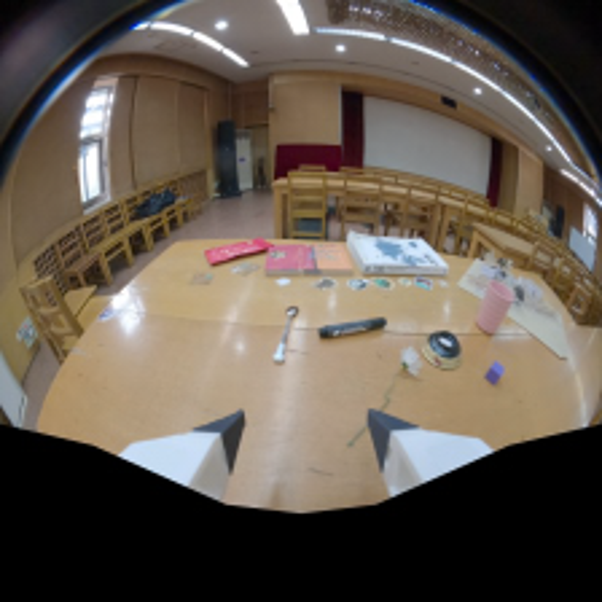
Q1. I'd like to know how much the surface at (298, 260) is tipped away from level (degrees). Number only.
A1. 0

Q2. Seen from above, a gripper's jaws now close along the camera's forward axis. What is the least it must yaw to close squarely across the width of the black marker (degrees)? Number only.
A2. 11

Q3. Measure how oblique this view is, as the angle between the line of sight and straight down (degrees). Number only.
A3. 54

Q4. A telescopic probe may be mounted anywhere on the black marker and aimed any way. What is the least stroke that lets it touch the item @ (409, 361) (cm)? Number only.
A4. 8.6

